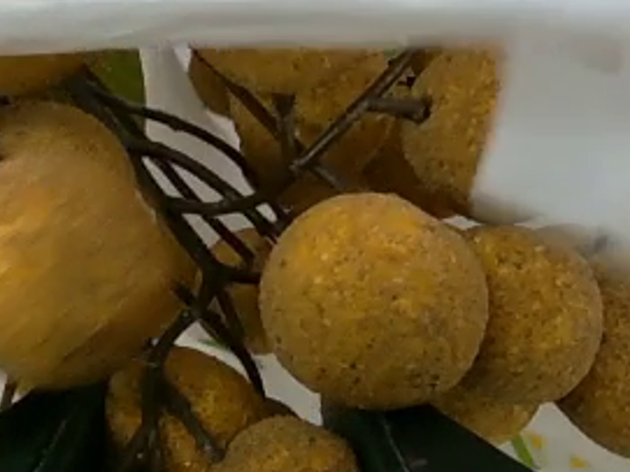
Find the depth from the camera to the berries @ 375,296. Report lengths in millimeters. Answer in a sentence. Along the camera's viewing axis, the berries @ 375,296 is 95 millimeters out.
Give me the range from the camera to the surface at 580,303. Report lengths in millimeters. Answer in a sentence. The surface at 580,303 lies at roughly 113 millimeters from the camera.
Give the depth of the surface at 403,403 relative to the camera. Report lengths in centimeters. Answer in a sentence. The estimated depth of the surface at 403,403 from the camera is 9.9 centimeters.
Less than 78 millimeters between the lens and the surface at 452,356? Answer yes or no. No.
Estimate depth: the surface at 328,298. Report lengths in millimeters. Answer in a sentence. The camera is separated from the surface at 328,298 by 96 millimeters.
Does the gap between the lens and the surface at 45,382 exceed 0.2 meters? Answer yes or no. No.
